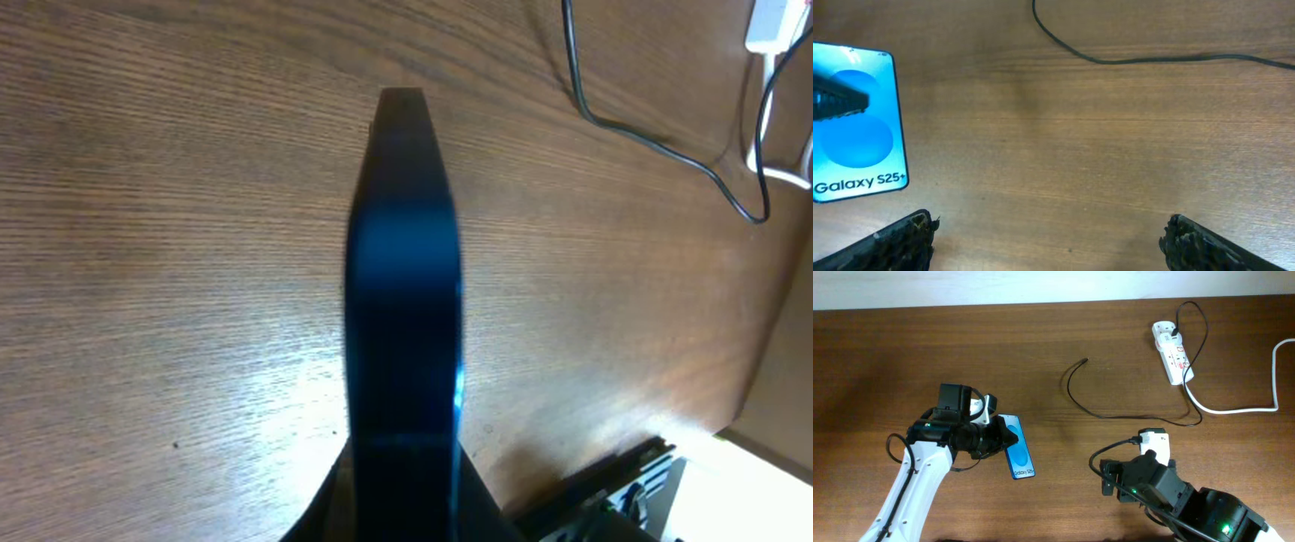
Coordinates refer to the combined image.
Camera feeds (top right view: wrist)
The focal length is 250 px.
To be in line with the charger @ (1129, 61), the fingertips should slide 10 cm to the right.
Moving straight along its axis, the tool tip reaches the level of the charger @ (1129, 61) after 27 cm.
